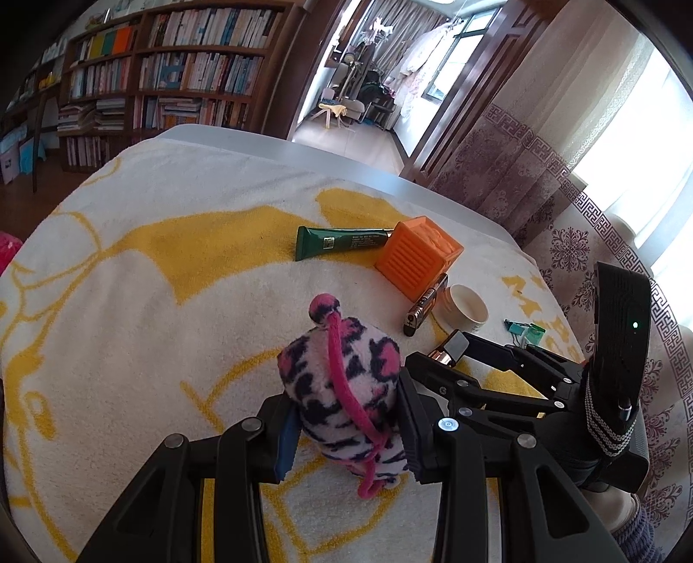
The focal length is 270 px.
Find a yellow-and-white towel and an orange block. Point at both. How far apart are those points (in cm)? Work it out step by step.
Yellow-and-white towel: pixel (150, 305), depth ≈ 13.3 cm
Orange block: pixel (419, 251), depth ≈ 21.3 cm
Offset across the image ≈ 18.9 cm
Depth offset = 21.3 - 13.3 = 8.0 cm
Straight-line distance = √(offset across the image² + depth offset²) = √(18.9² + 8.0²) = 20.5 cm
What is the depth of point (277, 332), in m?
0.162
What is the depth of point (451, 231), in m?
0.382
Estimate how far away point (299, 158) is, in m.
0.364
